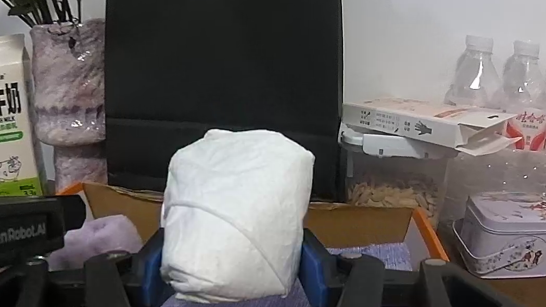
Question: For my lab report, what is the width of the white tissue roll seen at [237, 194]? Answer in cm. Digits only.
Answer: 4.9

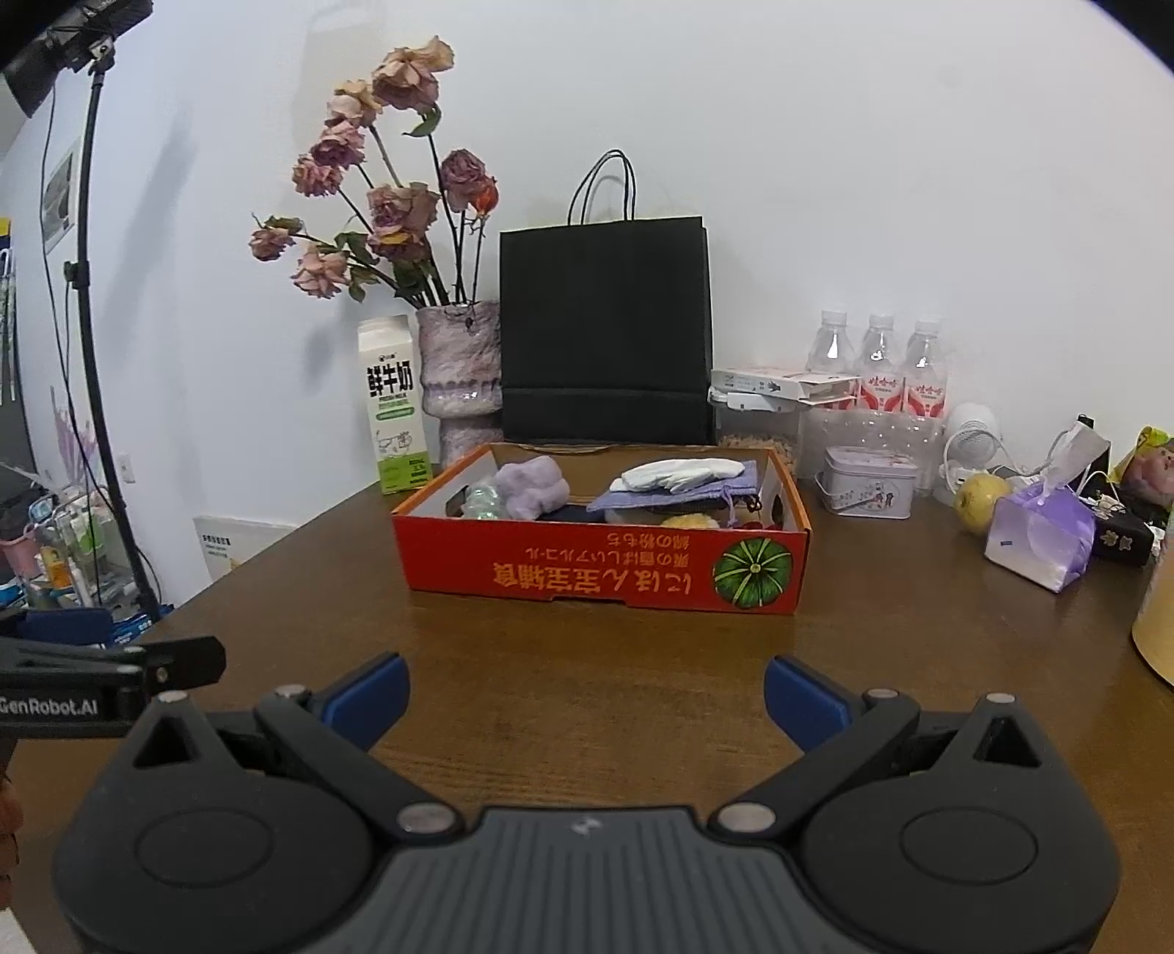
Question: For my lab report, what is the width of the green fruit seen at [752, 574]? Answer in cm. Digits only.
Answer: 5.9

